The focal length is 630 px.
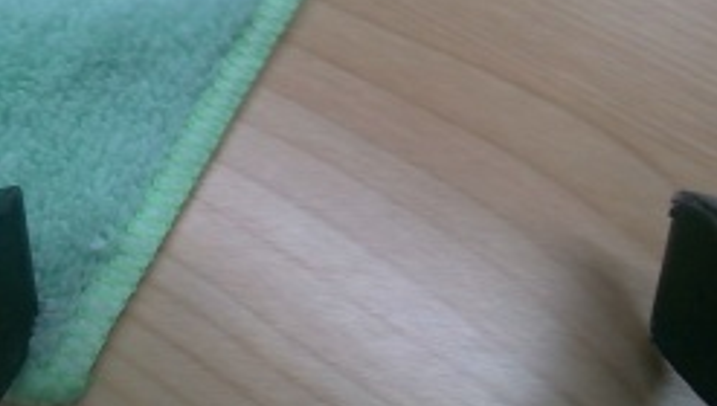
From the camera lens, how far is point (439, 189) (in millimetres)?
109

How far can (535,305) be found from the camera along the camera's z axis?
10.4 cm

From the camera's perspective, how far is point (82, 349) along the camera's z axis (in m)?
0.092

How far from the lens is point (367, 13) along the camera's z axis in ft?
0.396

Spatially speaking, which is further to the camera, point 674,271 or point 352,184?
point 352,184

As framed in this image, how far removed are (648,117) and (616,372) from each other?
47 mm

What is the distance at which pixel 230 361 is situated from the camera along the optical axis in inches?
3.74

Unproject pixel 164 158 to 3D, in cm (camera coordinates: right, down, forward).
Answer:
(-3.3, -0.8, 10.5)

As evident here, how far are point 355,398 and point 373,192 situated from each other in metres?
0.033

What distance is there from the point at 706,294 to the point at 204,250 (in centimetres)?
6.9

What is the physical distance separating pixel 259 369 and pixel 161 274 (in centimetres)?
2.2

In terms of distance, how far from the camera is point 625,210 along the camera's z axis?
113mm

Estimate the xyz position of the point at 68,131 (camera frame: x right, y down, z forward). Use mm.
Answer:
(-51, -12, 104)

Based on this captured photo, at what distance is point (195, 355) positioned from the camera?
94mm

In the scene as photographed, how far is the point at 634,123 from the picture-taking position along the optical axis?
0.119 m

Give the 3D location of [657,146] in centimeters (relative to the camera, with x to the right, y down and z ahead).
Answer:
(5.2, -1.0, 11.8)

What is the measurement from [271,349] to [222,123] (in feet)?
0.131

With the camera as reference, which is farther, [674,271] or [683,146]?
[683,146]

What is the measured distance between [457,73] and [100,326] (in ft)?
0.249

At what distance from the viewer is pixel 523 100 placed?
11.8cm
